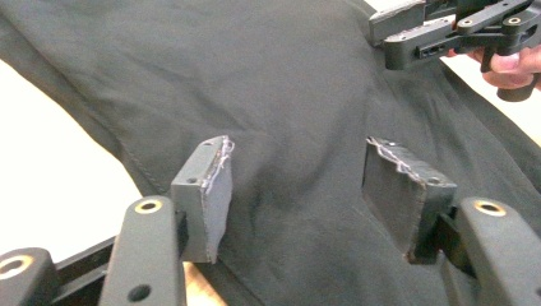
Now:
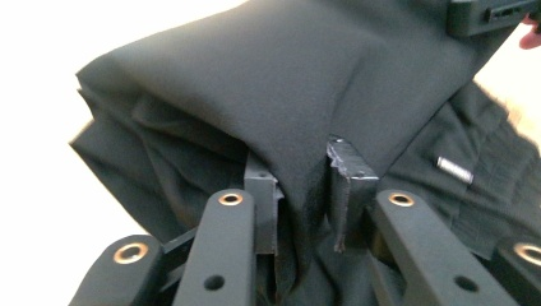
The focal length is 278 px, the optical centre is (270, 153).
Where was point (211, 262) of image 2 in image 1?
on the gripper
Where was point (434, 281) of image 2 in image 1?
on the gripper
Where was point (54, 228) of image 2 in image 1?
out of view
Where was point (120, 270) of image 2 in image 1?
on the gripper
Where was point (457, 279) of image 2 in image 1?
on the gripper
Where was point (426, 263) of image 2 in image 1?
on the gripper
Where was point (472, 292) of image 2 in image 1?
on the gripper
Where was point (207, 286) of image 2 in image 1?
on the gripper
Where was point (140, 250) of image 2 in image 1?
on the gripper
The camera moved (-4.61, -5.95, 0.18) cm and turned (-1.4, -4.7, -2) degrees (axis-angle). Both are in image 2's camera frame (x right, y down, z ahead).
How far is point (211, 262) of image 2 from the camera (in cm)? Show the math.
In image 1: it moves with the camera, so can't triangulate
Depth by eye ≈ 5.4 cm
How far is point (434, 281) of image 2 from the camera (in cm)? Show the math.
In image 1: it moves with the camera, so can't triangulate
Depth by eye ≈ 4.7 cm
